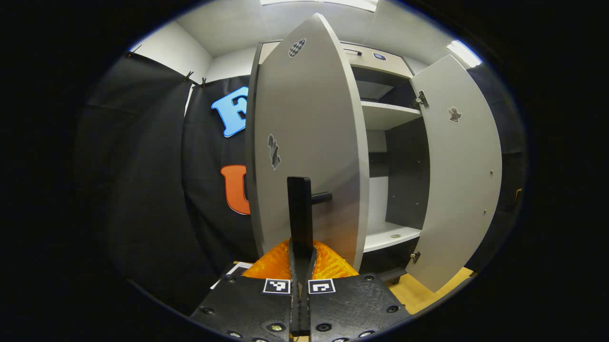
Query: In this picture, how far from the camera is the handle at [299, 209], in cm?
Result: 11.9
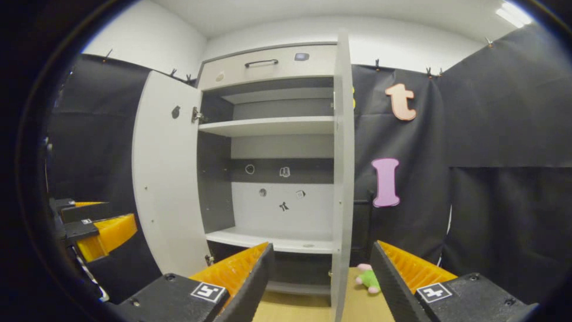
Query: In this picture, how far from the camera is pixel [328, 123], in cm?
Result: 57.1
